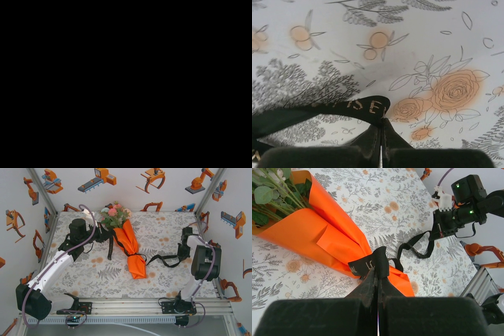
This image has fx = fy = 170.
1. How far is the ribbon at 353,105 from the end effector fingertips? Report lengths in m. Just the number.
0.029
